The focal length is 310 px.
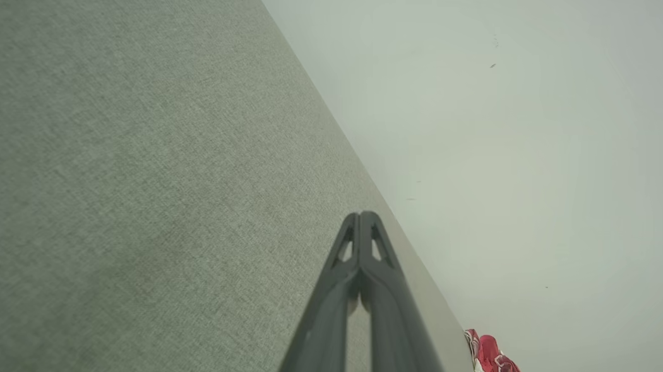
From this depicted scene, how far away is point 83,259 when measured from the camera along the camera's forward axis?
128mm

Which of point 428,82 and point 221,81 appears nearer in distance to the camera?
point 221,81

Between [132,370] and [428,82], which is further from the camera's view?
[428,82]

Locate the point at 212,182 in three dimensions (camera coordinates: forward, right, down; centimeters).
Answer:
(19.9, -7.5, -0.2)

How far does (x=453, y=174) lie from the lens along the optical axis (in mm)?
637

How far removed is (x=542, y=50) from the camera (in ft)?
1.694

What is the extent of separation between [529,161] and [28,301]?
2.352 ft

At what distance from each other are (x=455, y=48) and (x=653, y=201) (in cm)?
54.6

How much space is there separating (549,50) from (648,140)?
280 millimetres

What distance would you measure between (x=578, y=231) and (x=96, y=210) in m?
0.845

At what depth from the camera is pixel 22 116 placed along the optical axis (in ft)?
0.437

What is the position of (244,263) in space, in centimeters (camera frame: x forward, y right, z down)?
(19.2, -5.4, 4.9)

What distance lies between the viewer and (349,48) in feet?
1.861

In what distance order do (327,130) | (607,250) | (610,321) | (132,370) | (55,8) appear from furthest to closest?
(610,321), (607,250), (327,130), (55,8), (132,370)

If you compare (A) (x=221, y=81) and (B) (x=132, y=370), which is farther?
(A) (x=221, y=81)

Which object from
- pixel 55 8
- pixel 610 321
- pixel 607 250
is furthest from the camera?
pixel 610 321

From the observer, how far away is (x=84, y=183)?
0.464 feet

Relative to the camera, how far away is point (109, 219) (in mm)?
143

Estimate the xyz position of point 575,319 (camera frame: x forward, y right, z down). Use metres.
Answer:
(0.746, 0.677, 0.370)

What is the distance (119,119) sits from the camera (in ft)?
0.550

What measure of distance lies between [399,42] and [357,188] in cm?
31.1

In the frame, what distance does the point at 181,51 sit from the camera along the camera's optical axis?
0.231 meters

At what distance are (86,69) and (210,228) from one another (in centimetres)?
10.2
